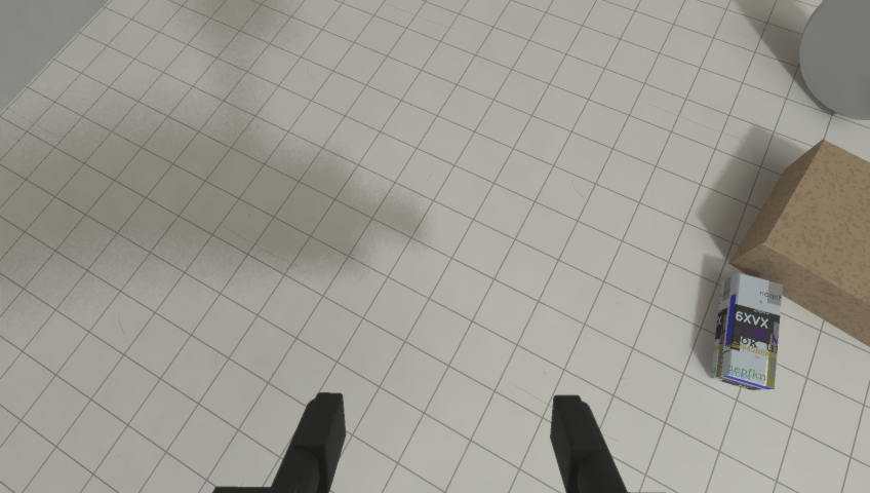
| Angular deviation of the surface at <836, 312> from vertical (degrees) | 0° |
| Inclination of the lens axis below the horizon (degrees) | 70° |
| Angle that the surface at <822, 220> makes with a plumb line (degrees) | 90° |
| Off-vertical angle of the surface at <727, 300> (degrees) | 0° |
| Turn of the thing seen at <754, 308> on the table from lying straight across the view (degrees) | 73° |
